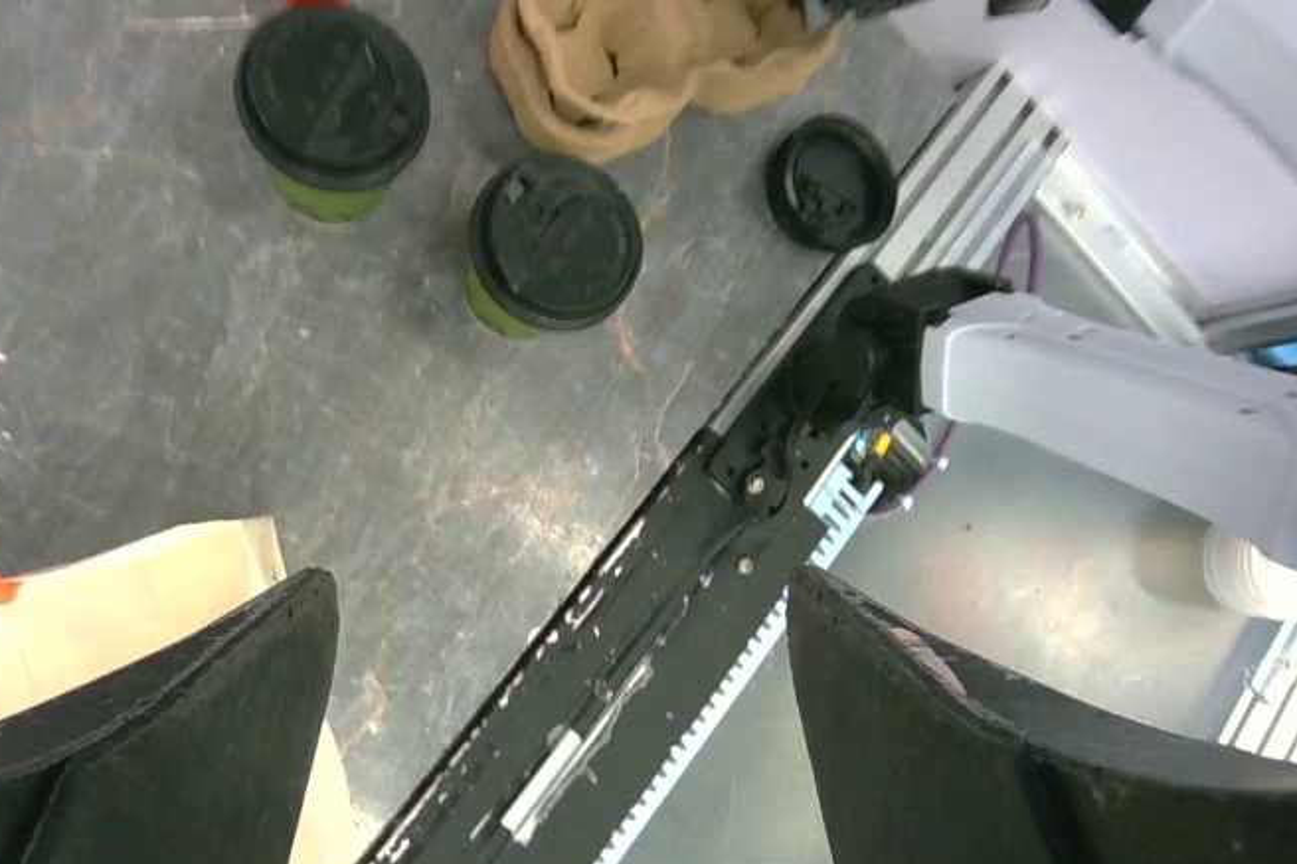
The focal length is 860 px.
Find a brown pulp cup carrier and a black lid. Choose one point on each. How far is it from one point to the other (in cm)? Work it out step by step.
Brown pulp cup carrier: pixel (605, 64), depth ≈ 51.2 cm
Black lid: pixel (331, 84), depth ≈ 39.7 cm
Difference across the image ≈ 14.8 cm
Depth difference = 51.2 - 39.7 = 11.5 cm
Distance = √(difference across the image² + depth difference²) = √(14.8² + 11.5²) = 18.7 cm
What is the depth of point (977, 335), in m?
0.42
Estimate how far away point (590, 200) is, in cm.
43.2
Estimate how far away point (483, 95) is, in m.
0.54
